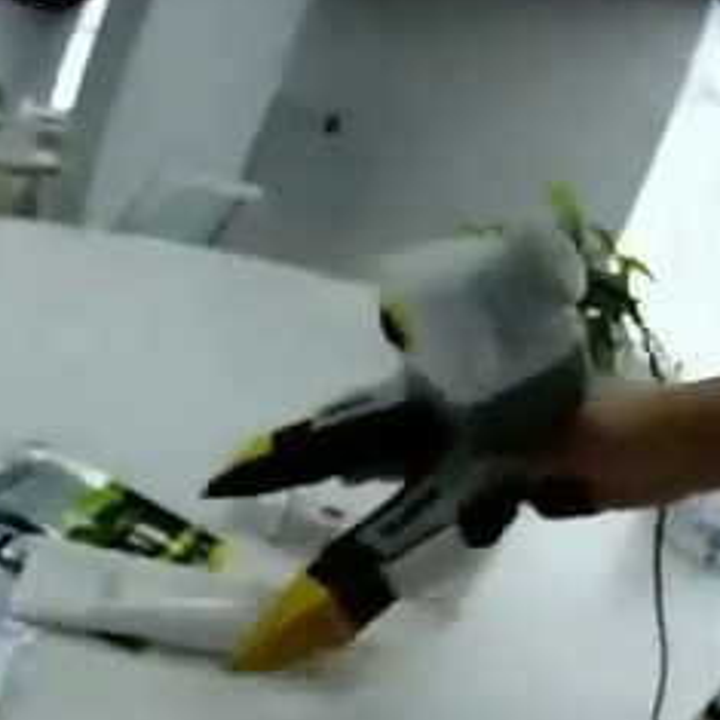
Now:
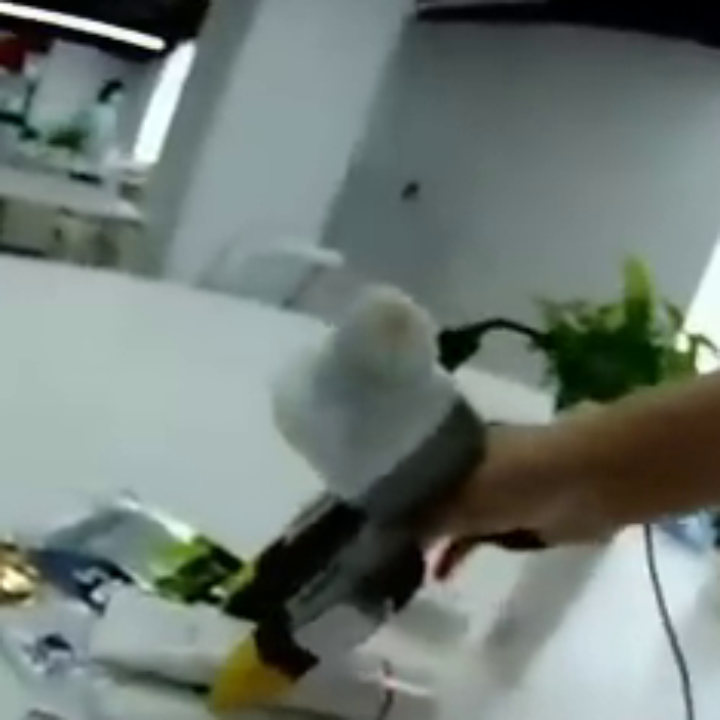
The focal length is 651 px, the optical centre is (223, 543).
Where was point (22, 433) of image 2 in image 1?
out of view
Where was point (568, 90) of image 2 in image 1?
[494, 21]
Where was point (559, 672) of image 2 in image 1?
[504, 603]
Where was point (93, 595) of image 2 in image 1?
[3, 552]
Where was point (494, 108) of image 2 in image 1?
[418, 40]
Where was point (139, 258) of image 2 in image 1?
[57, 205]
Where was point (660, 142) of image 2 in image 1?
[589, 71]
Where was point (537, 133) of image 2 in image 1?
[463, 64]
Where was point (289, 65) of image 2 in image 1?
[206, 4]
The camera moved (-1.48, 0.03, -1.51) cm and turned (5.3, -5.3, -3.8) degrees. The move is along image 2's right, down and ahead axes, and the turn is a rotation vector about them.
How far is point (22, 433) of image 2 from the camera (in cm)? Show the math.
Match in image 1: out of view, so can't triangulate
Depth ≈ 50.4 cm
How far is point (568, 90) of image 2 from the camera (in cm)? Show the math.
Match in image 1: (494, 21)
Lens distortion: too large to triangulate
Depth ≈ 210.4 cm
